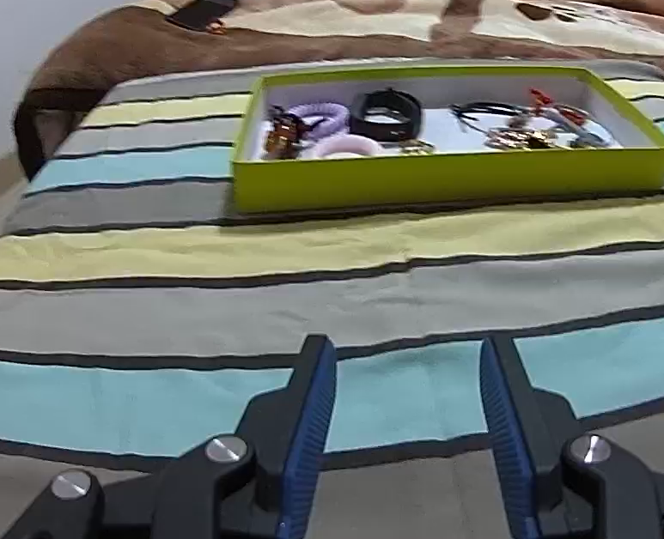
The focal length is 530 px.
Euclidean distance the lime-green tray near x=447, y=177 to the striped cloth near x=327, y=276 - 92 millimeters
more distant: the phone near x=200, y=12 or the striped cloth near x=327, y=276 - The phone
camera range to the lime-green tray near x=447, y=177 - 290 millimeters
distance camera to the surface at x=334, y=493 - 170 millimeters
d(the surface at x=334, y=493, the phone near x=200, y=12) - 927 millimeters
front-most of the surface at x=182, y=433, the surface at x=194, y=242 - The surface at x=182, y=433
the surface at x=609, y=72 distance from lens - 465 millimeters
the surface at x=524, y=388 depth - 85 millimeters
